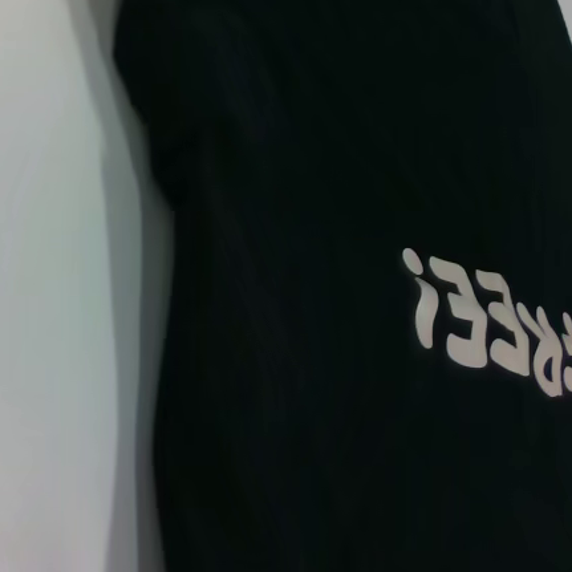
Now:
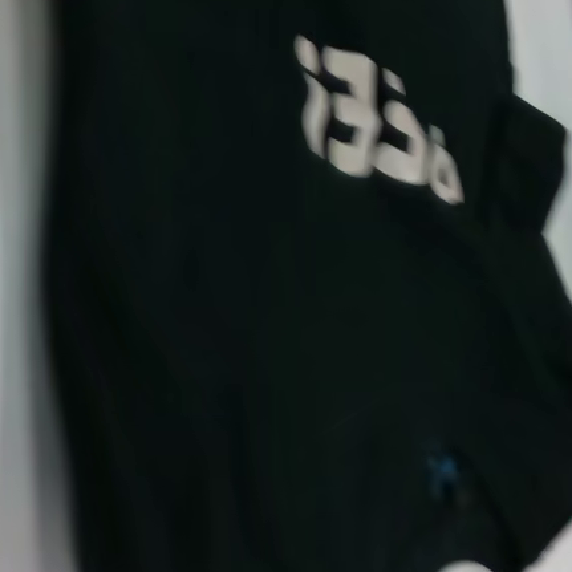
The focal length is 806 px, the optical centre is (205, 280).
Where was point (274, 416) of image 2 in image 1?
out of view
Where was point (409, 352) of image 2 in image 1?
out of view
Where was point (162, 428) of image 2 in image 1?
out of view
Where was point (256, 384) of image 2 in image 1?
out of view
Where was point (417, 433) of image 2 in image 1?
out of view
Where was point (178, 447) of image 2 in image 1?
out of view
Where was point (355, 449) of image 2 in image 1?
out of view
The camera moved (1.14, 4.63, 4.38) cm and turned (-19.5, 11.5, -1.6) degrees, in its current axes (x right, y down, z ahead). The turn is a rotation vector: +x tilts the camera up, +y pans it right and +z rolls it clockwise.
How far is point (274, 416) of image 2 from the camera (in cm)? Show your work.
In image 1: out of view, so can't triangulate
Estimated depth ≈ 27.8 cm
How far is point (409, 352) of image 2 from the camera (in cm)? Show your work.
In image 1: out of view, so can't triangulate
Estimated depth ≈ 38.4 cm
